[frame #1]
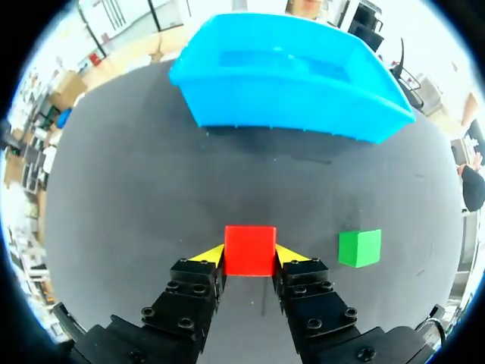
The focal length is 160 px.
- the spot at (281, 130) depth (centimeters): 15.0
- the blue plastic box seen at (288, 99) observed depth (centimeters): 10.9
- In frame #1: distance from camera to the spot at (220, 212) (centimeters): 13.1
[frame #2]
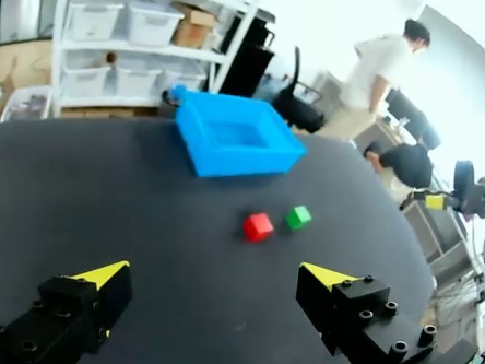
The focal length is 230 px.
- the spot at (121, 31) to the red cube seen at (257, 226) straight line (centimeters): 142.1
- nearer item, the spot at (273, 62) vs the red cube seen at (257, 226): red cube seen at (257, 226)
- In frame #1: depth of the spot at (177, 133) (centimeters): 14.6
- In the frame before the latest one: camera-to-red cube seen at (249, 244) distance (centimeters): 9.5
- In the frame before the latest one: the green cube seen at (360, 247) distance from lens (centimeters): 9.8
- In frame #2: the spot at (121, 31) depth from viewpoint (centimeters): 104.2
